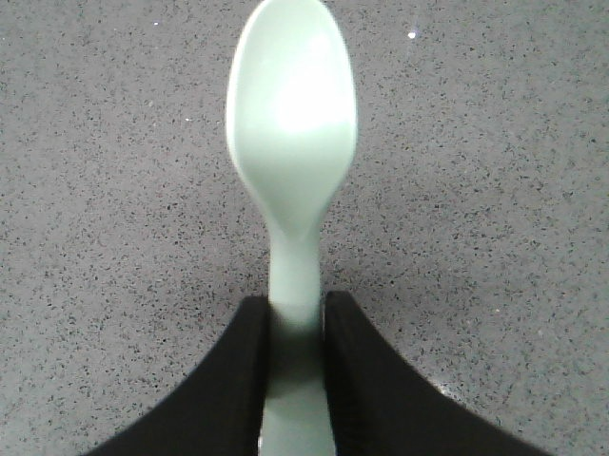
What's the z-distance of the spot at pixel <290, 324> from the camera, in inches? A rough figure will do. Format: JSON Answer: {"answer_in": 4}
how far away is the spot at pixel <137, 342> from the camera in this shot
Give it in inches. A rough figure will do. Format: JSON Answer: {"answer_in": 13}
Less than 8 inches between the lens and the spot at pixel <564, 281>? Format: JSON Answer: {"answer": false}
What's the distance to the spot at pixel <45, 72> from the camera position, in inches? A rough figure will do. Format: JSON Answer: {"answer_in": 16}
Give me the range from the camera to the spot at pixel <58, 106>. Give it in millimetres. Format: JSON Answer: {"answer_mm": 386}
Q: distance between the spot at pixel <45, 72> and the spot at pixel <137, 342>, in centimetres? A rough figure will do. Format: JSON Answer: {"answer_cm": 24}
